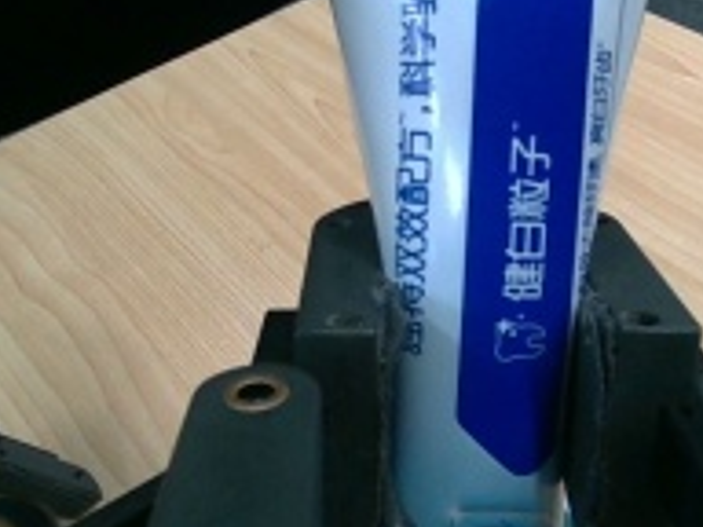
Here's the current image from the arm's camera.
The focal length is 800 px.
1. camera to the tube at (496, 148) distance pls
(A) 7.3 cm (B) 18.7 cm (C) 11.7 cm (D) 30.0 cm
(A) 7.3 cm
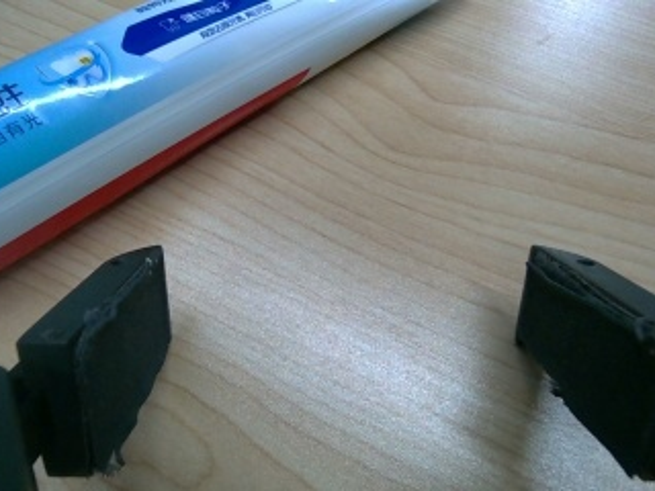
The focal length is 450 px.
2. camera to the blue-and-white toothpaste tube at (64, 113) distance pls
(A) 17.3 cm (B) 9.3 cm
(B) 9.3 cm
